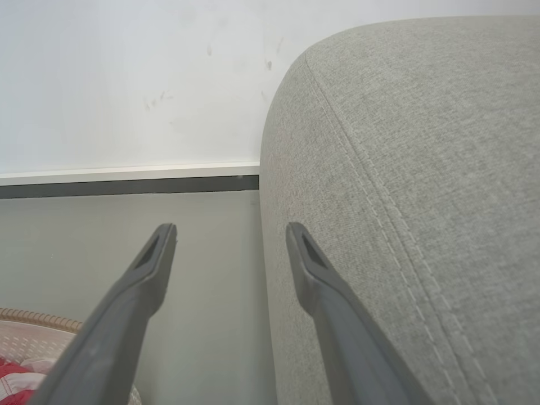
For this image, determine the depth of the spot at pixel [355, 23]. 0.415 m.
Depth difference? the spot at pixel [368, 101] vs. the spot at pixel [365, 194]. 0.036 m.
Of the spot at pixel [206, 188] and the spot at pixel [328, 23], which one is farther from the camera? The spot at pixel [206, 188].
Can you tell how far the spot at pixel [199, 224] is from the camera? 0.536 m.
How far off is the spot at pixel [199, 224] from the spot at pixel [328, 23]? 0.391 m.
how far away is the spot at pixel [39, 216] from the camera in this shot 0.526 m.
